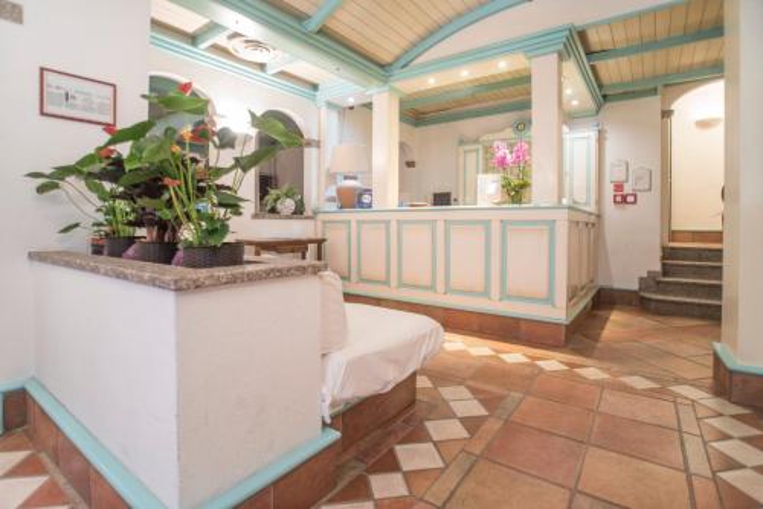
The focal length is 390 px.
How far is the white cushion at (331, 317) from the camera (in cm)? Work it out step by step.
Endpoints: (329, 269), (331, 353)
Real span ≈ 30.9 cm
Span in the image = √((331 - 329)² + (353 - 269)²) = 84 px
Distance = focal length · real span / span in the image = 390 · 30.9 / 84 = 143.5 cm
